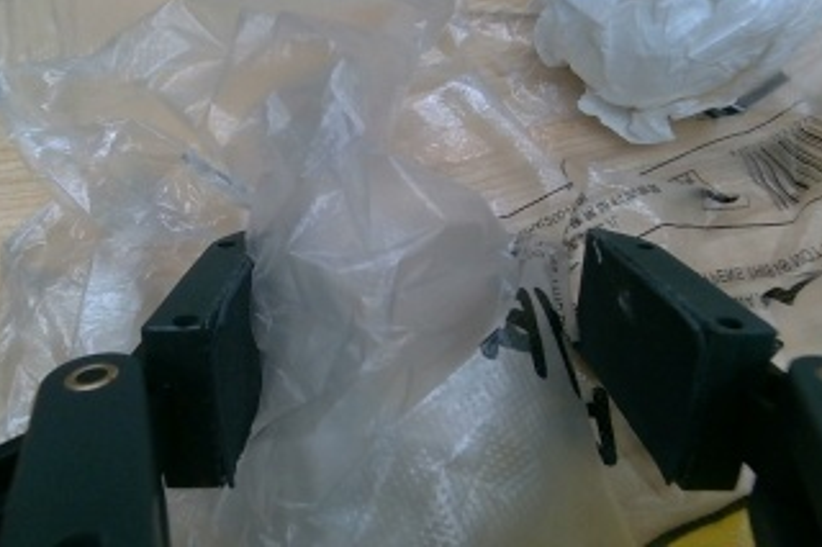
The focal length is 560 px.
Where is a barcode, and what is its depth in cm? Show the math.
Pixel: (802, 155)
Opposite edges: (791, 127), (818, 183)
Size in the image = √((818 - 791)² + (183 - 127)²) = 62 px
Physical size ≈ 1.3 cm
Depth = focal length · physical size / size in the image = 560 · 1.3 / 62 = 11.7 cm
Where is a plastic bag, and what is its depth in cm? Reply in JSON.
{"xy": [684, 11], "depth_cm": 11.0}
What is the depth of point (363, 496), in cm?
8.0
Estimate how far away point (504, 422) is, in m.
0.085
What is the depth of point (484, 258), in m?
0.100
